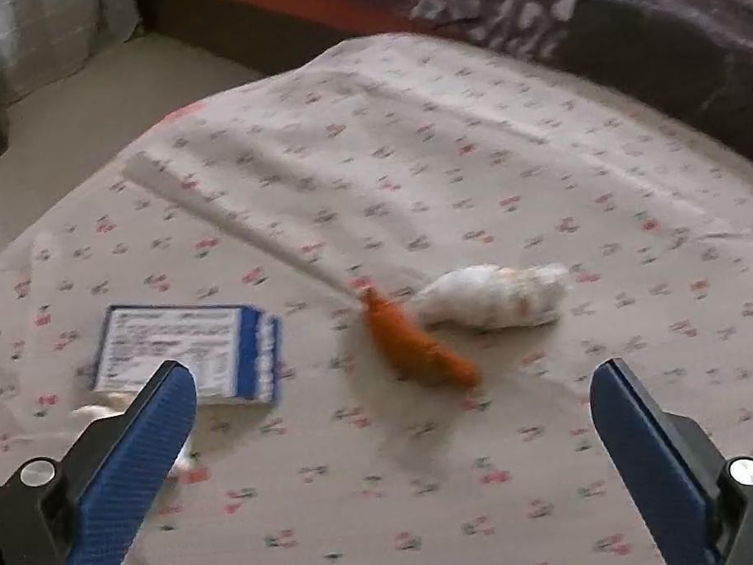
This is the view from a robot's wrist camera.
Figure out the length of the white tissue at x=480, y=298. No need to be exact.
0.09 m end to end.

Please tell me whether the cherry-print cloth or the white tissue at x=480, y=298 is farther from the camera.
The white tissue is deeper.

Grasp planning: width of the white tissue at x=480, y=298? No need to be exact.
I'd say 0.04 m.

